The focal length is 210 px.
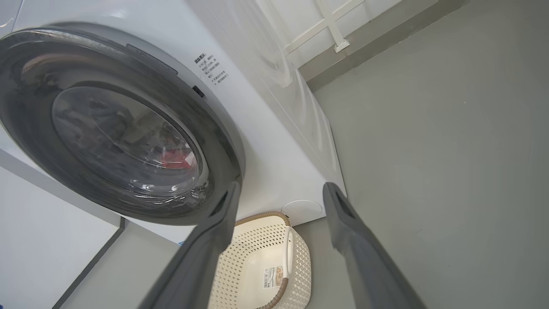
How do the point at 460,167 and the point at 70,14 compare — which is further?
the point at 460,167

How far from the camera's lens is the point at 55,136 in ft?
1.347

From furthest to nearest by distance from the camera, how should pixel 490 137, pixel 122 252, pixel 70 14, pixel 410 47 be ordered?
1. pixel 122 252
2. pixel 410 47
3. pixel 490 137
4. pixel 70 14

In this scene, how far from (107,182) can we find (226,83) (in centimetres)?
41.7

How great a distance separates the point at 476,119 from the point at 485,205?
236 mm

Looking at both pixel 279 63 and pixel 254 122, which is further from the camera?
pixel 279 63

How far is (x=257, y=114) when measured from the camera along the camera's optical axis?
36.4cm

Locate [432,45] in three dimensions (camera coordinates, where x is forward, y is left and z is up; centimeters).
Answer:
(76.8, -59.8, 41.3)

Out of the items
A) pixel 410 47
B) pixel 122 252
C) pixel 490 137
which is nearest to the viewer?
pixel 490 137

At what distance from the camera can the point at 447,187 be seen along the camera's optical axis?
445mm

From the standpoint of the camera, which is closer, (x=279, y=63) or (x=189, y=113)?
(x=189, y=113)

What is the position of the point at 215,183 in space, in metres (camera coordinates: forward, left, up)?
(0.434, 0.122, -0.060)

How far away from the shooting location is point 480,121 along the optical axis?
48.9 centimetres

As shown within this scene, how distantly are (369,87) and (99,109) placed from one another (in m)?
0.872

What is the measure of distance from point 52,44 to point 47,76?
0.261 ft

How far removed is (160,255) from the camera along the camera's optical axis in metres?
1.005

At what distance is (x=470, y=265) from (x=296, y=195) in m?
0.342

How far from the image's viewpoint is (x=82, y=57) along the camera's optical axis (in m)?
0.277

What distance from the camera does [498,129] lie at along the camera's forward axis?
0.451 meters

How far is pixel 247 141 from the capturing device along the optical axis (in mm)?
408

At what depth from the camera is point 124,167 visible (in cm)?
53.2

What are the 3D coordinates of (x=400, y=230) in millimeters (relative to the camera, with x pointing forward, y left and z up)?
(450, -276, -165)

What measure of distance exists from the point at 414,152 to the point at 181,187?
610 millimetres
